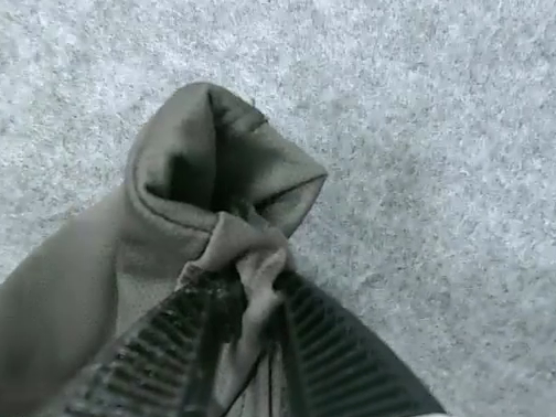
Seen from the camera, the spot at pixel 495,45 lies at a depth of 18.4 centimetres.
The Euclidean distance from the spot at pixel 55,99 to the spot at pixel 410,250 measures 15.1 centimetres.
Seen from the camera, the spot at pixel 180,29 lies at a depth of 20.0 centimetres.
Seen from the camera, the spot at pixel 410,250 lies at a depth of 18.2 centimetres.
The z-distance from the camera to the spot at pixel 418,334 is 17.8 centimetres.
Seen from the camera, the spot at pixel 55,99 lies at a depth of 20.2 centimetres.
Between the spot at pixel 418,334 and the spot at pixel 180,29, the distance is 14.7 centimetres.
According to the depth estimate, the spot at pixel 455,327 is 17.7 centimetres from the camera.
